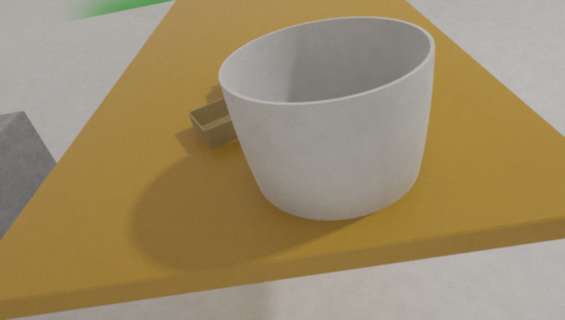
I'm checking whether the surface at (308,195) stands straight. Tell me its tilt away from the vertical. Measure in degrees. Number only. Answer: 7
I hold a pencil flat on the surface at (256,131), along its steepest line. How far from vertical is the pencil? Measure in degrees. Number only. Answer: 1
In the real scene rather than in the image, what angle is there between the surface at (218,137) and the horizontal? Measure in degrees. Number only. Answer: 90
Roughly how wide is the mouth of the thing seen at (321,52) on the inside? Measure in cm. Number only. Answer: 20.0
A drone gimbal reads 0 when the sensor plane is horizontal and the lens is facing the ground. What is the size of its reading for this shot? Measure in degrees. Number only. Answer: 55
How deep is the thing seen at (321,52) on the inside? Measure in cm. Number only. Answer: 13.4
